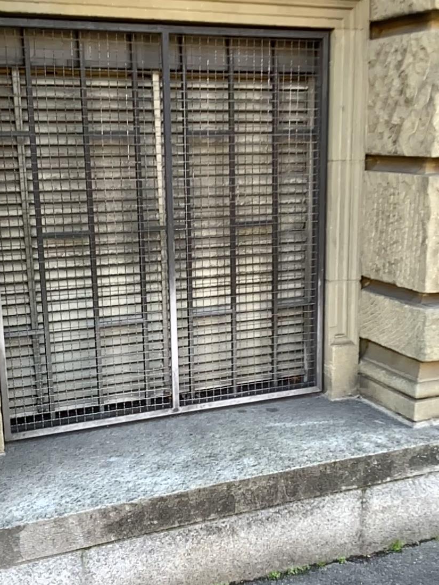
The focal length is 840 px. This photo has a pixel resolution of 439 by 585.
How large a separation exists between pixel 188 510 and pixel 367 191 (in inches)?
58.0

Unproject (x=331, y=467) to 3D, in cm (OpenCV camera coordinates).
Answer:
(41, 64, 303)

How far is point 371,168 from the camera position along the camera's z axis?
3.39 meters

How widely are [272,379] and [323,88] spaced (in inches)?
49.8

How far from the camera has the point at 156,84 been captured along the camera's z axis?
10.7ft

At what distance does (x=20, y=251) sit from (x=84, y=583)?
4.01 ft

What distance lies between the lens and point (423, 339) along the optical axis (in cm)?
327

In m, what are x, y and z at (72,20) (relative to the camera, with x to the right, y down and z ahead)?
(-0.52, -0.96, 3.06)

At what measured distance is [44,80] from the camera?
3.08 metres

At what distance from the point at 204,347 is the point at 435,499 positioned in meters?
1.13

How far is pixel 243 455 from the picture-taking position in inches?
120

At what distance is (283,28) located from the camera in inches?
130

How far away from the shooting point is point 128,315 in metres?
3.42

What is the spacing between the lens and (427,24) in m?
3.07

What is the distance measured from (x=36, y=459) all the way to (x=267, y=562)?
918 millimetres

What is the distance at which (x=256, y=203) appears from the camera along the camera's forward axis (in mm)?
3551

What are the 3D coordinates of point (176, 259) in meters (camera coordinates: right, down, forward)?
(-0.18, -0.13, 3.46)
